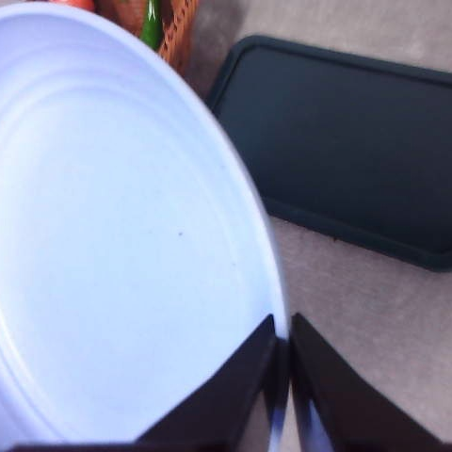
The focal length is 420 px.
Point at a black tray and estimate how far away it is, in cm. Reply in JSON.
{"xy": [376, 154], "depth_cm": 35.8}
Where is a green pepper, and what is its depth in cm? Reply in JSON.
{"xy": [153, 38], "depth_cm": 41.2}
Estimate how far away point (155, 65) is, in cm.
11.9
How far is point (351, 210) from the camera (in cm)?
34.8
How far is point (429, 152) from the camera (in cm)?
34.7
